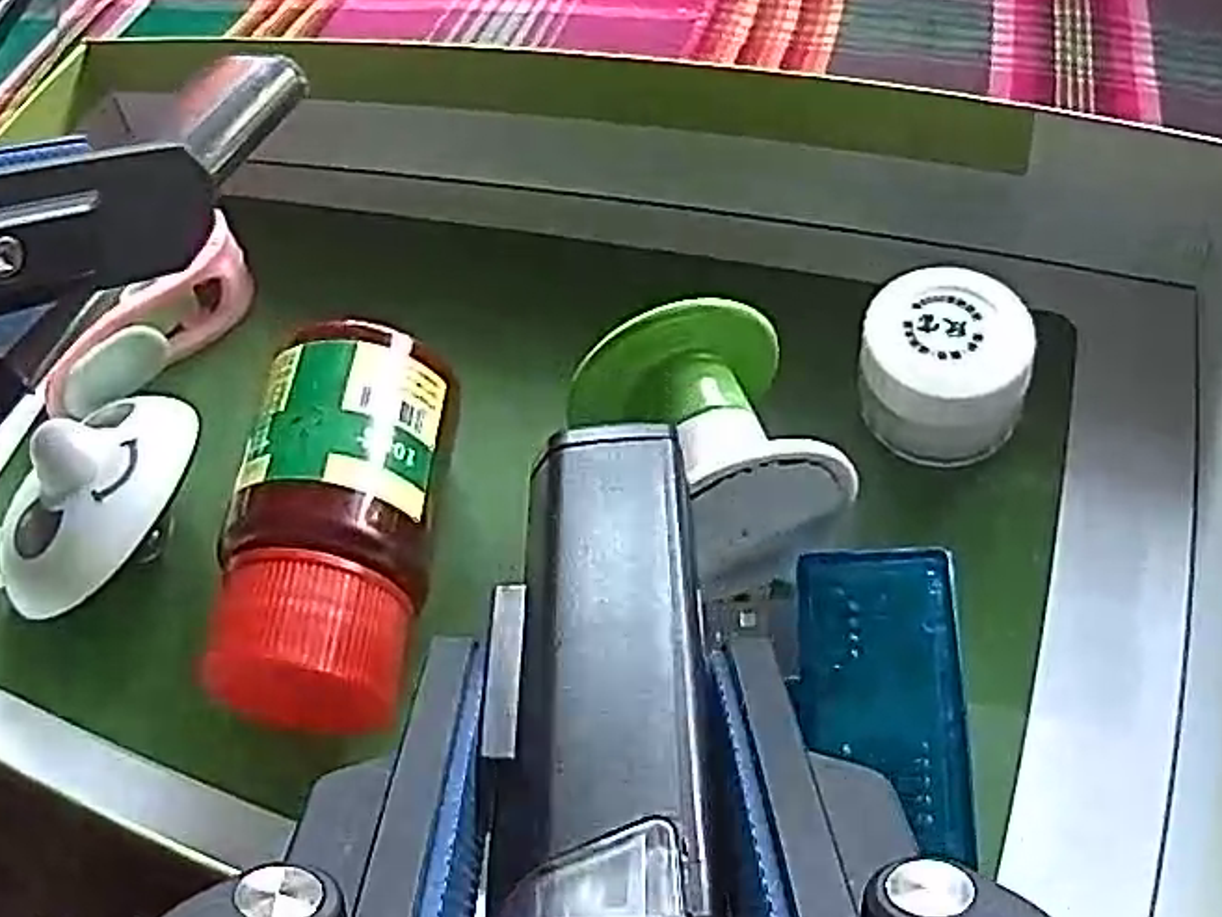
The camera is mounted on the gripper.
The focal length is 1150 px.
To move the red-capped jar away from the middle of the image, do I slide it left or right? left
Assuming grippers parked at each side edge of the image and the closer one picks things up, will the left gripper pick up the red-capped jar? yes
